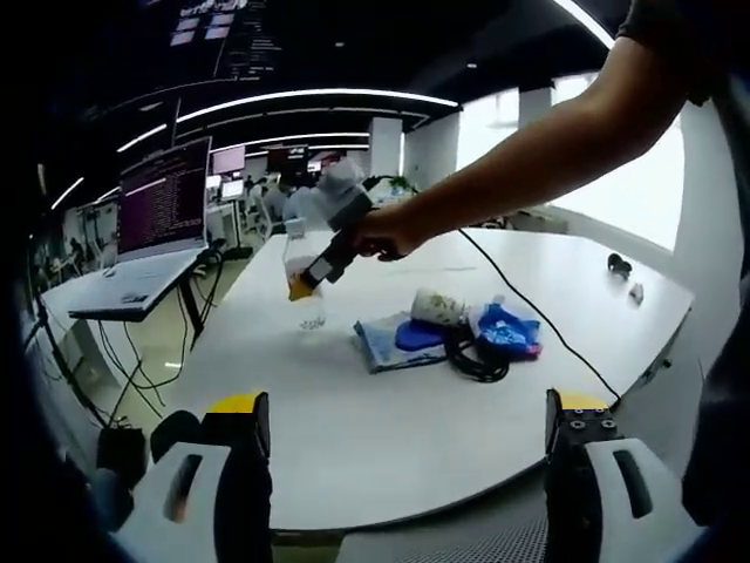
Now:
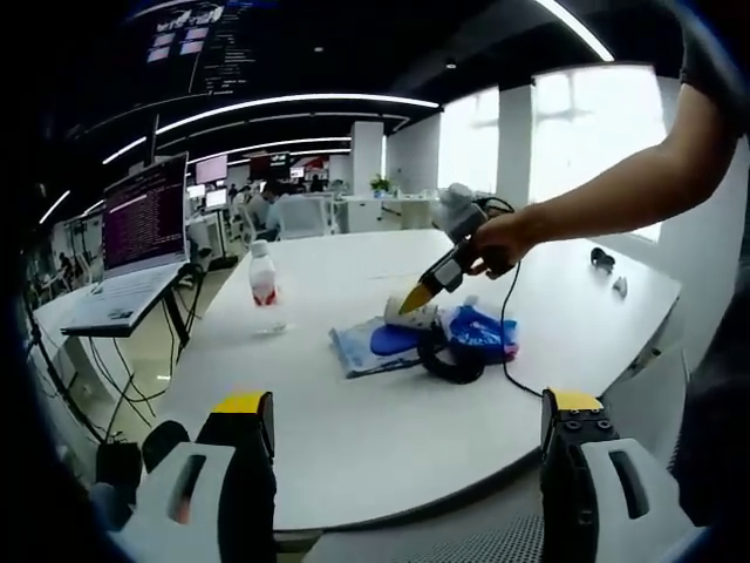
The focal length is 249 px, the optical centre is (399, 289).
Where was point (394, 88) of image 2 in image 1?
[412, 86]
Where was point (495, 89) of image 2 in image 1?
[515, 90]
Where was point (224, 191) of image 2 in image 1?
[241, 182]
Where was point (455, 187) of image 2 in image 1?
hidden
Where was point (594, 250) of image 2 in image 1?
[611, 256]
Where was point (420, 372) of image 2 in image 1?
[446, 369]
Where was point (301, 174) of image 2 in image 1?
[318, 168]
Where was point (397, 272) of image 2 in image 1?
[419, 268]
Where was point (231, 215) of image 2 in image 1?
[247, 206]
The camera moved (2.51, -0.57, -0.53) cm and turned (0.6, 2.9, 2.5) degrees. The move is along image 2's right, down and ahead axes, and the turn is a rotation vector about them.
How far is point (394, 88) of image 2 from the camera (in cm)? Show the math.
Match in image 1: (412, 86)
Lens distortion: too large to triangulate
Depth ≈ 342.6 cm
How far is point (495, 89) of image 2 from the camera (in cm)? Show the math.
Match in image 1: (515, 90)
Lens distortion: too large to triangulate
Depth ≈ 262.7 cm
